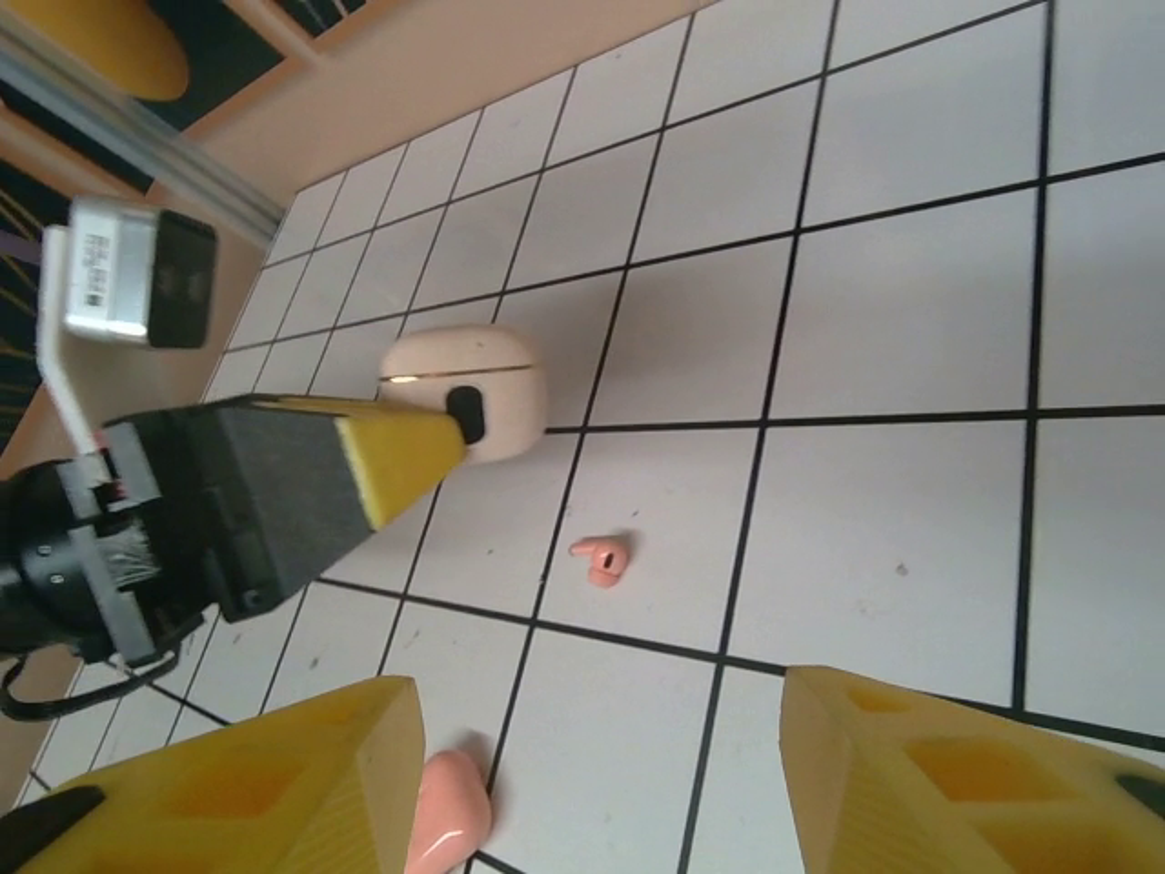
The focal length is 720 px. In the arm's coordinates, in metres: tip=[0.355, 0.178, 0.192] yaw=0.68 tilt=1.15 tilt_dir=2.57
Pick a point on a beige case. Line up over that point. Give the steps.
Beige case: at (483, 383)
Where the gripper would land: (939, 825)
Error right in the picture ≈ -0.074 m
Error up in the picture ≈ 0.119 m
Picture right, in the arm's axes = (cos(yaw), sin(yaw)) = (cos(0.68), sin(0.68)) = (0.778, 0.629)
Picture up, in the arm's axes = (-sin(yaw), cos(yaw)) = (-0.629, 0.778)
Move = error right * picture right + error up * picture up = -0.074 * (0.778, 0.629) + 0.119 * (-0.629, 0.778) = (-0.132, 0.046) m
Goal = tip + move = (0.355, 0.178) + (-0.132, 0.046) = (0.223, 0.224) m
Distance to move = sqrt((-0.132)^2 + 0.046^2) = 0.140 m
Lined up already (within 0.02 m)? 0.140 >= 0.02, so no
